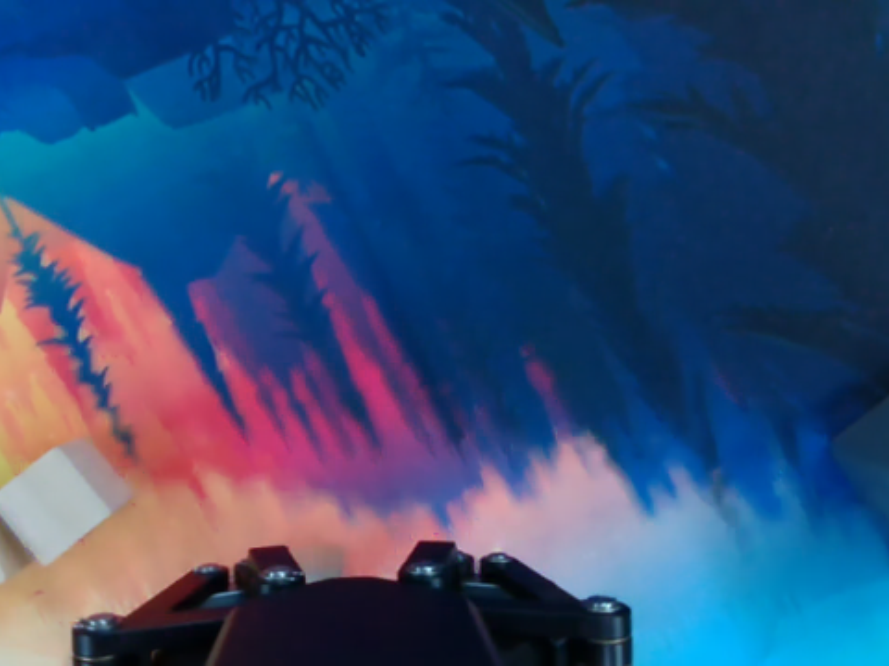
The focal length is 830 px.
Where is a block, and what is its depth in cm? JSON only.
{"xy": [67, 493], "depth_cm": 29.1}
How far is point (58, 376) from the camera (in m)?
0.320
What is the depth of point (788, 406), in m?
0.317
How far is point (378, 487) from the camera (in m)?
0.320
